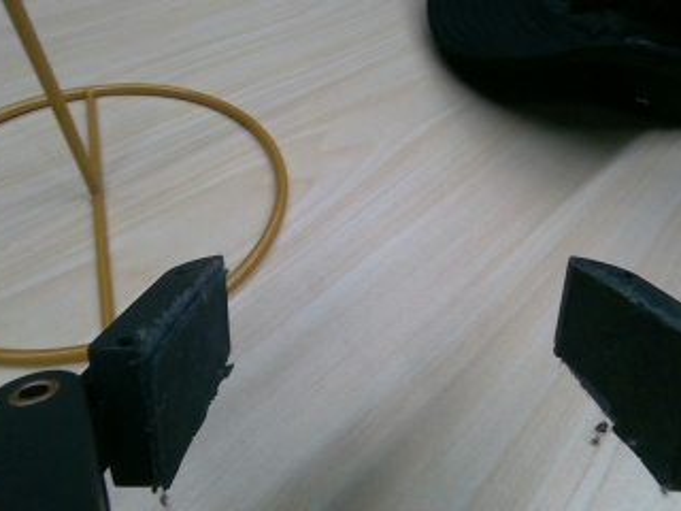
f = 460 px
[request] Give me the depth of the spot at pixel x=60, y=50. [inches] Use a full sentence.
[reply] The spot at pixel x=60, y=50 is at a depth of 10.5 inches.
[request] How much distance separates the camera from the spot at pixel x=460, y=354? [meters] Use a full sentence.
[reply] From where the picture was taken, the spot at pixel x=460, y=354 is about 0.161 meters away.
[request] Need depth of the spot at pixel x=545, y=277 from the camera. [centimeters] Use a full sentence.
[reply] The distance from the camera to the spot at pixel x=545, y=277 is 18.5 centimeters.
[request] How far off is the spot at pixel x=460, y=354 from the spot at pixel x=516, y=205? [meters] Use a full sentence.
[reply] As the crow flies, the spot at pixel x=516, y=205 to the spot at pixel x=460, y=354 is 0.085 meters.
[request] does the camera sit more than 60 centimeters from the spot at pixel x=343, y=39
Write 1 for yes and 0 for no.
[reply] 0
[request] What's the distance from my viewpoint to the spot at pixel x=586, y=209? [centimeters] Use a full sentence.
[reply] In this image, the depth of the spot at pixel x=586, y=209 is roughly 21.2 centimeters.
